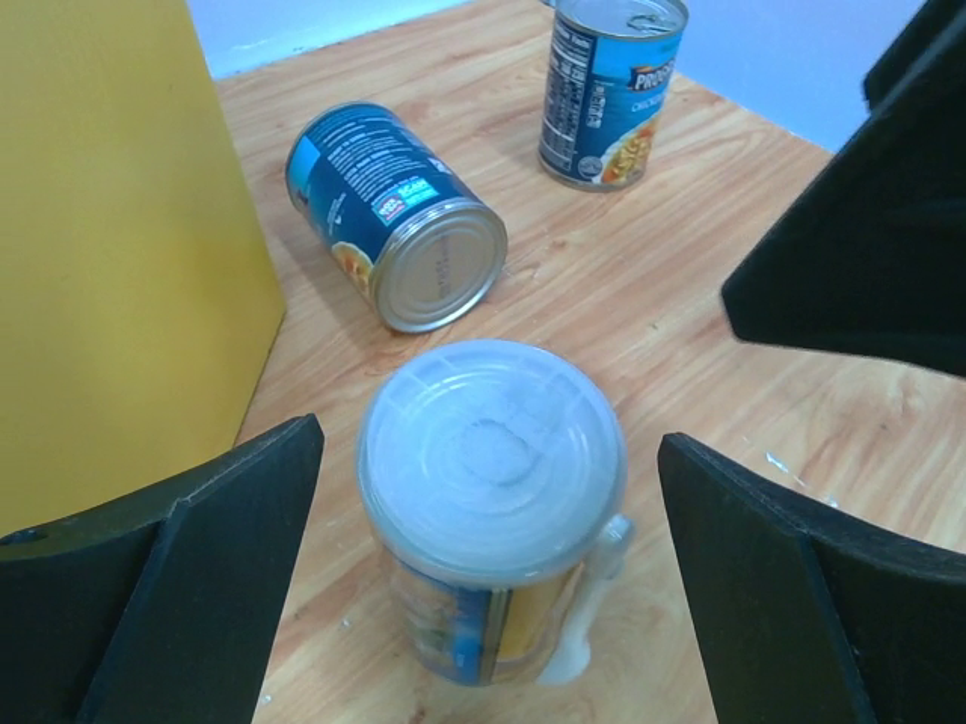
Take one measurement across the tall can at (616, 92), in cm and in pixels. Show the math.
Physical size: about 7.8 cm
Opposite edges: (547, 84), (663, 98)
Size in the image = sqrt((663 - 547)^2 + (98 - 84)^2) = 117 px
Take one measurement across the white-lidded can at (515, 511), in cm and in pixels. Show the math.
Physical size: about 5.6 cm
Opposite edges: (373, 525), (621, 501)
Size in the image = sqrt((621 - 373)^2 + (525 - 501)^2) = 249 px
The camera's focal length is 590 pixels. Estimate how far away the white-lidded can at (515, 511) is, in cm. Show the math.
Distance = focal length * physical size / size in the image = 590 * 5.6 / 249 = 13.3 cm
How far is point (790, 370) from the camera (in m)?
0.343
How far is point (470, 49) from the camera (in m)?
0.564
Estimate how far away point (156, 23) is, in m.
0.200
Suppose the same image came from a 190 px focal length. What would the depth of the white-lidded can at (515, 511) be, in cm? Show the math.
Distance = focal length * physical size / size in the image = 190 * 5.6 / 249 = 4.3 cm
